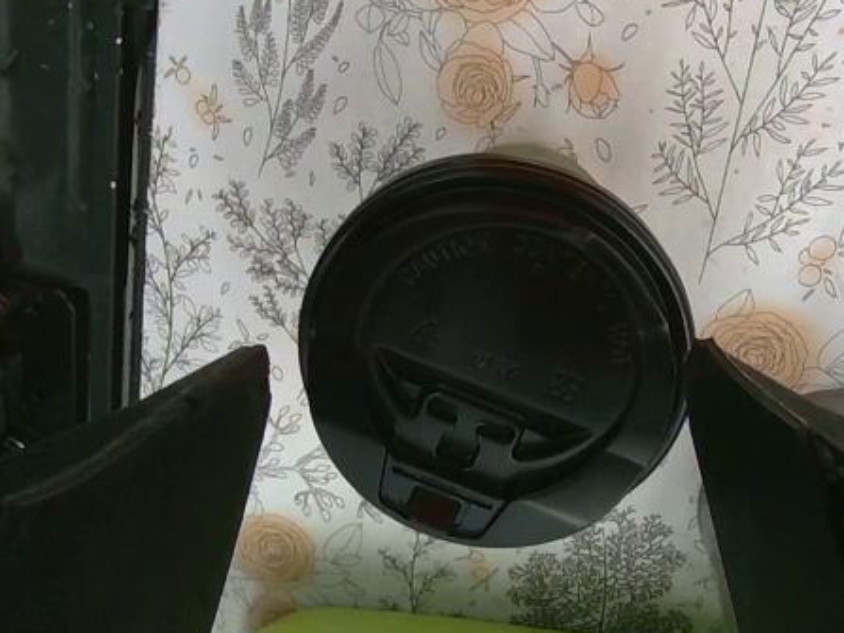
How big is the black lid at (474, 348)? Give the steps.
True span ≈ 7.9 cm
Opposite edges: (301, 332), (682, 368)
Apparent span = √((682 − 301)² + (368 − 332)²) = 383 px
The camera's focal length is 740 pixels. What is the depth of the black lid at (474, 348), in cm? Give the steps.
Distance = focal length × true span ÷ apparent span = 740 × 7.9 ÷ 383 = 15.3 cm
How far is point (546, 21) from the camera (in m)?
0.245
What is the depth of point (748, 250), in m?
0.263
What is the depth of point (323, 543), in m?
0.324
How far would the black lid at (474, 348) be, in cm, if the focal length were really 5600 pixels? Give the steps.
Distance = focal length × true span ÷ apparent span = 5600 × 7.9 ÷ 383 = 115.5 cm
